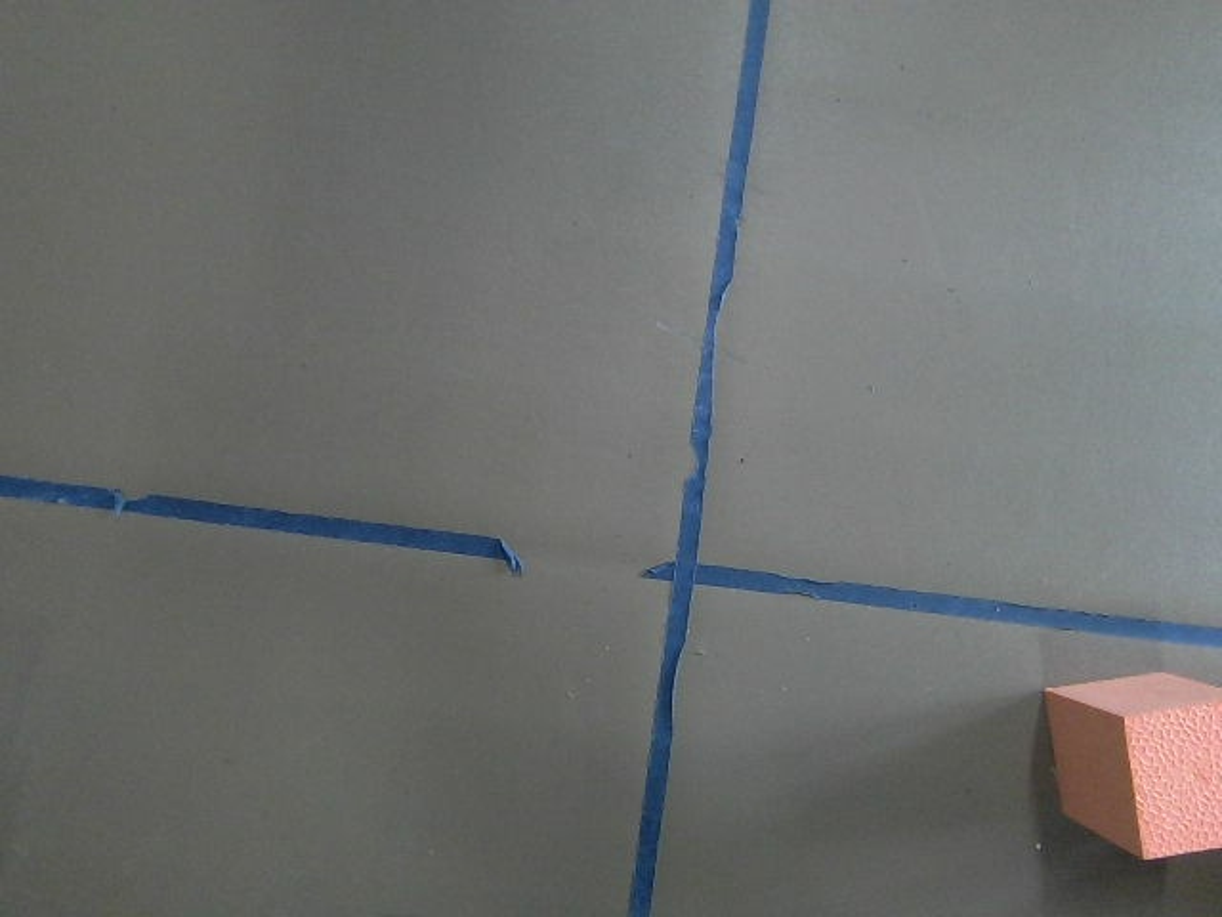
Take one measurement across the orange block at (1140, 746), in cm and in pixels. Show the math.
Real size ≈ 8.3 cm
Edge pixels: (1130, 676), (1157, 856)
Size in pixels = √((1157 - 1130)² + (856 - 676)²) = 182 px
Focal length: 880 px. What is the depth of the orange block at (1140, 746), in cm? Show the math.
Distance = focal length · real size / size in pixels = 880 · 8.3 / 182 = 40.1 cm
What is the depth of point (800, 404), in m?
0.43
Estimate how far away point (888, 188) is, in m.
0.44
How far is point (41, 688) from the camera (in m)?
0.41
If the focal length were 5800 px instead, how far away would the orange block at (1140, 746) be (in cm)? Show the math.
Distance = focal length · real size / size in pixels = 5800 · 8.3 / 182 = 264.5 cm
